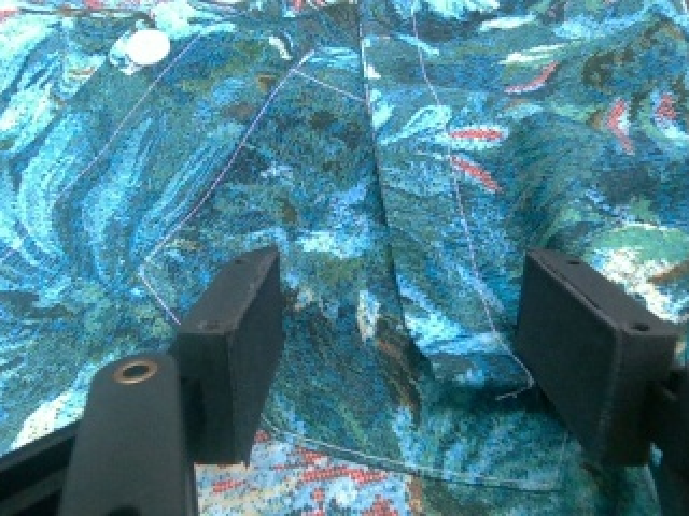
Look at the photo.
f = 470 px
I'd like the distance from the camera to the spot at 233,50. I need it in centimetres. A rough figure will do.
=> 27
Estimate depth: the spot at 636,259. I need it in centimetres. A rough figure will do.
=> 16
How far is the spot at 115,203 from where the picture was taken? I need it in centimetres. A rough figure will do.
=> 23
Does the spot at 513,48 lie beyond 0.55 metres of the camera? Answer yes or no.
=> no
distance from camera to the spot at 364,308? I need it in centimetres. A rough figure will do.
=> 20
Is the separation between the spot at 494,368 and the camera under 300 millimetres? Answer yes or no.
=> yes
